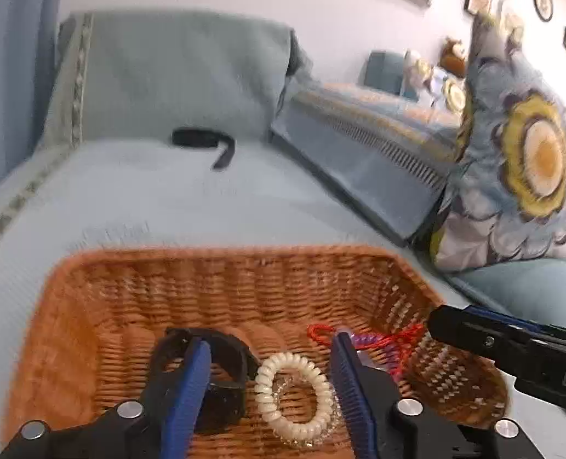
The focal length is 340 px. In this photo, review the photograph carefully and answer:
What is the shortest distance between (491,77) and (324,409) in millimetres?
447

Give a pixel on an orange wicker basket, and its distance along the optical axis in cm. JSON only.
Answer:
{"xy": [108, 294], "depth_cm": 23.2}

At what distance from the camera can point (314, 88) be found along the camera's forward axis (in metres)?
0.977

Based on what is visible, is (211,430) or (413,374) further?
(413,374)

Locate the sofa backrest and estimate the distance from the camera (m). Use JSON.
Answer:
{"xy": [184, 75], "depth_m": 0.953}

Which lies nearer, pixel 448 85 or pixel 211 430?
pixel 211 430

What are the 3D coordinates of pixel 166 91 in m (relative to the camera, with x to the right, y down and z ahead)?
(-0.356, -0.439, 0.945)

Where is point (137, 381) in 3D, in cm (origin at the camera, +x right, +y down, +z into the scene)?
(-9.8, 10.0, 19.4)

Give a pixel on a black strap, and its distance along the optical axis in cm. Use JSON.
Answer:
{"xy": [201, 140], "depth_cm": 92.8}

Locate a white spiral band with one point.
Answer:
(297, 406)

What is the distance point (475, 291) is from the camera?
40.4cm

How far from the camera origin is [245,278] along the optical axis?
266 millimetres

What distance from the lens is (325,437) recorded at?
0.173 metres

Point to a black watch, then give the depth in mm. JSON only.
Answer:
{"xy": [231, 386], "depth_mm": 160}

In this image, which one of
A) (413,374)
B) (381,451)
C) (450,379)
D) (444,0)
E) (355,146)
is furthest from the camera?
(444,0)

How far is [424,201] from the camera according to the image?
506 mm

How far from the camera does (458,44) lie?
53.05 inches

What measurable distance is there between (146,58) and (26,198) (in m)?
0.651

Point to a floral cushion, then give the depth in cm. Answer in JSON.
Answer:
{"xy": [530, 173], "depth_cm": 36.4}

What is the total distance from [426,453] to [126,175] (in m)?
0.656

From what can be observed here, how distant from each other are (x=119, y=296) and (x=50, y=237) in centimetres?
20.7

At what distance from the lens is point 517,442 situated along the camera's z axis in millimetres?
52

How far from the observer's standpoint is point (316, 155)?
835 mm
